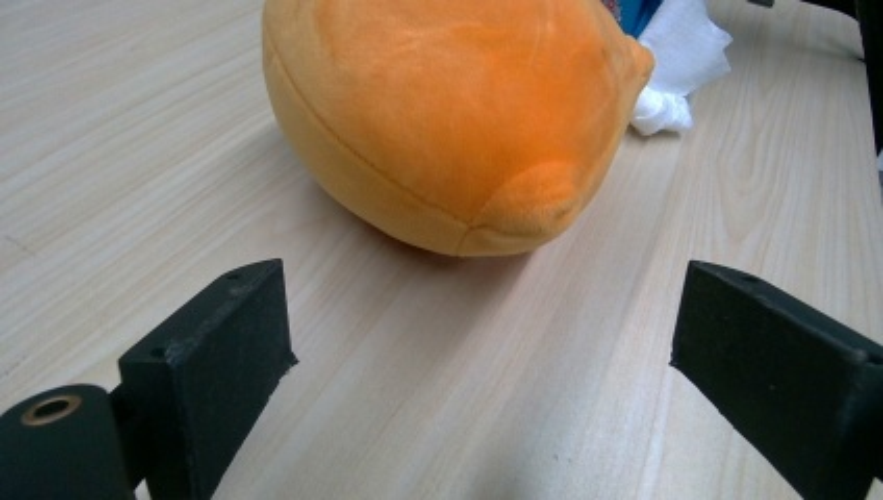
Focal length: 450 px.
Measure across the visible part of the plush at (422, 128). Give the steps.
Physical size ~ 11.4 cm
Opposite edges: (282, 128), (623, 128)
Apparent size = 623 - 282 = 341 px
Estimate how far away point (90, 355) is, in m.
0.155
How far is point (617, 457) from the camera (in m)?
0.148
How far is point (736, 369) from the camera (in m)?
0.081
